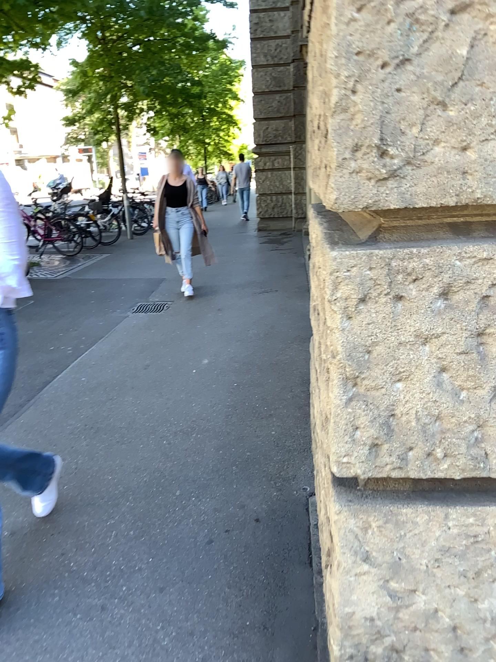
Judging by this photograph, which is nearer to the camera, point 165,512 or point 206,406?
point 165,512

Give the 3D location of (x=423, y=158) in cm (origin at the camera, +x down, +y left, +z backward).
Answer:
(-28, -28, -89)

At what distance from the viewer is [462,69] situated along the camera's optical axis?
0.86 metres

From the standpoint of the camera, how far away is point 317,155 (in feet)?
4.04

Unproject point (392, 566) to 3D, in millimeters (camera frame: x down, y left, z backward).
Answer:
(479, -290, -1120)

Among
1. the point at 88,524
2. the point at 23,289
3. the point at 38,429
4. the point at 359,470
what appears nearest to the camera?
the point at 359,470

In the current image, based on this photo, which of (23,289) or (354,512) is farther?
(23,289)

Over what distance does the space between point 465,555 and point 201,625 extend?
101 centimetres

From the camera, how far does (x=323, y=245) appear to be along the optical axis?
3.70ft

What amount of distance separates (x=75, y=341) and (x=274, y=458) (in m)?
2.74

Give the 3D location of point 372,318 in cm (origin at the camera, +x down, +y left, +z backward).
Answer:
(-2, -22, -98)

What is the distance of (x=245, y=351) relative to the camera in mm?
4363

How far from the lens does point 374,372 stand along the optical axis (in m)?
1.00

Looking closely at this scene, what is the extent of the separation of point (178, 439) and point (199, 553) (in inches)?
37.3

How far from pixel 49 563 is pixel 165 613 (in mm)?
532

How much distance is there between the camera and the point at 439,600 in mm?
1132

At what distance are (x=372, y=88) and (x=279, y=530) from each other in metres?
1.79

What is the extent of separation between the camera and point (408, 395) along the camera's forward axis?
101 centimetres

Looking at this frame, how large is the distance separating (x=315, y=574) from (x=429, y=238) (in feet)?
4.64

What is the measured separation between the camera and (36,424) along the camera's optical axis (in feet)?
10.7

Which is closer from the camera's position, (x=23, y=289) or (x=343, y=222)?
(x=343, y=222)

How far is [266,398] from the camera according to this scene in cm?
346

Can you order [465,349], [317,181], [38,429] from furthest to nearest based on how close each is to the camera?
[38,429]
[317,181]
[465,349]
